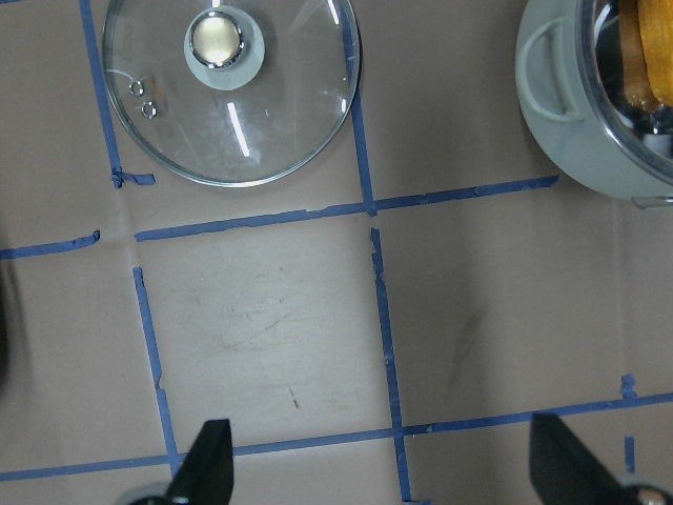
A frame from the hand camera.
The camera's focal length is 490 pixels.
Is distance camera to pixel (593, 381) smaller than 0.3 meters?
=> no
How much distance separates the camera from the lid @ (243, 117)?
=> around 0.464 meters
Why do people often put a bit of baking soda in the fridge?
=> To absorb unwanted smells.
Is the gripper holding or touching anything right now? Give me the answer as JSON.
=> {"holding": null, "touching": null, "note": "The gripper's fingers are apart with nothing between them."}
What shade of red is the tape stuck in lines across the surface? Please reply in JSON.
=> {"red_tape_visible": false, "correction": "The tape lines on the surface are blue, not red."}
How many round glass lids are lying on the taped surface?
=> There is one round glass lid on the surface.
